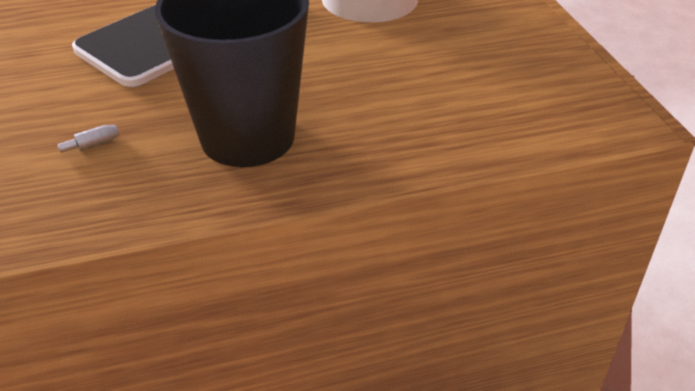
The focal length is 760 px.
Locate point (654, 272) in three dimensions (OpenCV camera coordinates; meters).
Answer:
(0.707, 0.178, 1.741)

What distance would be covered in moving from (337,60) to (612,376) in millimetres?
472

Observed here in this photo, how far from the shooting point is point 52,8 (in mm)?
587

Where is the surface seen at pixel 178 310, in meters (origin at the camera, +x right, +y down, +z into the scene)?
(-0.096, 0.066, 0.430)

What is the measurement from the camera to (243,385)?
0.492 metres

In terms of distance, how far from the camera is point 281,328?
0.465 metres

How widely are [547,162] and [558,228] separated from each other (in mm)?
52

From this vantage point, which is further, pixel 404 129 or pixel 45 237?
pixel 404 129

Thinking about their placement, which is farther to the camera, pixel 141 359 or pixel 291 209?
pixel 141 359

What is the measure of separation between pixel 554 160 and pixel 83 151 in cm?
28.1

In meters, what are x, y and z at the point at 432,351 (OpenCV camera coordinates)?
(0.059, 0.108, 0.526)

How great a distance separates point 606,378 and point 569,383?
19.7 centimetres

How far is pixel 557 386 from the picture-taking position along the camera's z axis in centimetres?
60.7

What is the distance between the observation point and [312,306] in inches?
18.06

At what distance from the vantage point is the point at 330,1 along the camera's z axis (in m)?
0.575

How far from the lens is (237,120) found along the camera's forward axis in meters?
0.414

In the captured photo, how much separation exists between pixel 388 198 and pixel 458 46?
0.172m

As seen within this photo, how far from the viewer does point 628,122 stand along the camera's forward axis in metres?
0.474

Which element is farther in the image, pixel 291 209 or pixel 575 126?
pixel 575 126

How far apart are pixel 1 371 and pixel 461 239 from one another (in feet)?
0.901

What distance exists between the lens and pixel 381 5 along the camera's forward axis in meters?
0.560
